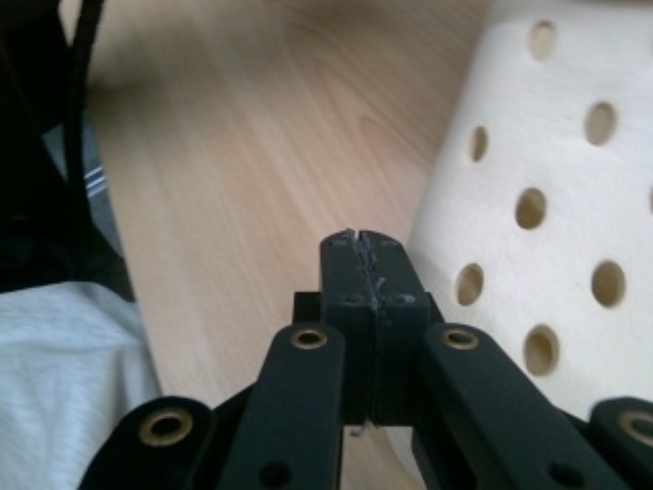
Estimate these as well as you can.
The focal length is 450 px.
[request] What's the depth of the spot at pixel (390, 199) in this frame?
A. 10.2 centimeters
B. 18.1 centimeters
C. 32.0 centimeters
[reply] B. 18.1 centimeters
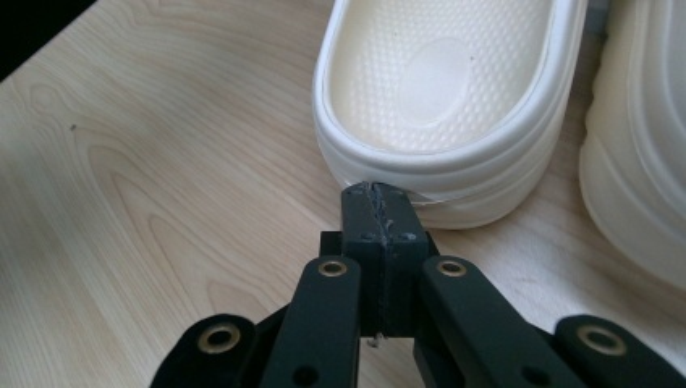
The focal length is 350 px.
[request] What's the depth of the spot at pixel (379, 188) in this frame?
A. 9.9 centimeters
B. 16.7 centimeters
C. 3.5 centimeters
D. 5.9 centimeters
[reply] A. 9.9 centimeters
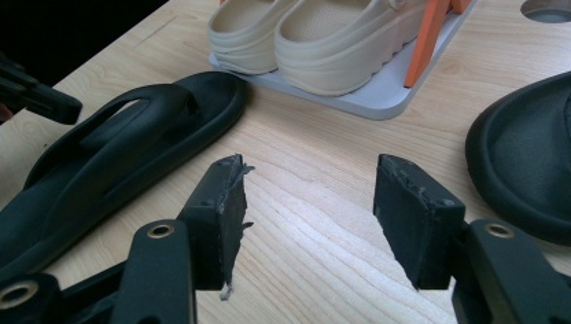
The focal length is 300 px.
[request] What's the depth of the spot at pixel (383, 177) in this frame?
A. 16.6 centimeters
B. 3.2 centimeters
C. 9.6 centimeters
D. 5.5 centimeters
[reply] C. 9.6 centimeters
